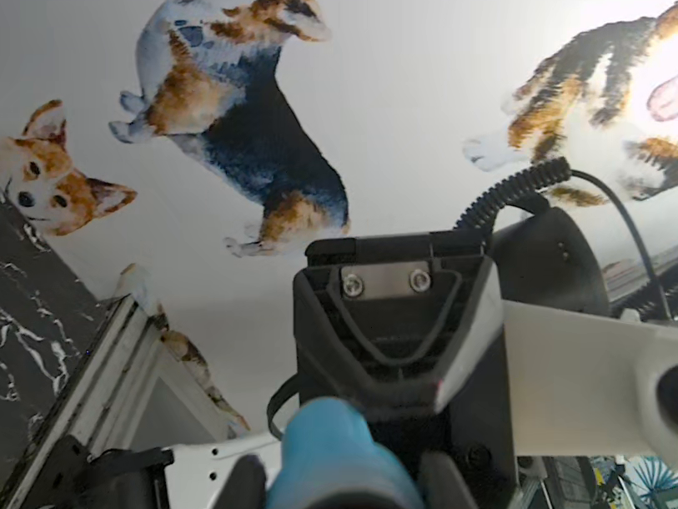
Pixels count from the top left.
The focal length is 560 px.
Input: Estimate the camera's range to the spot at (87, 451). [meters] A rough figure will do. Digits only.
Output: 0.61
Input: How far from the camera would you say the spot at (25, 252) is in meters? A rough figure will do. Digits only.
Output: 0.64
Input: Tell me by how much the spot at (302, 183) is farther from the camera than the spot at (31, 410). [meters] A rough figure will do. Digits only.
Output: 0.10
Input: camera to the spot at (613, 34) distance pls
[meters] A rough figure will do. Digits only.
Output: 0.57
Input: How much distance separates the camera from the spot at (524, 123) in meters? A rough figure will do. Digits only.
Output: 0.62
Input: Looking at this photo, what's the depth of the spot at (247, 114) in meters? A rough figure will do. Digits only.
Output: 0.64
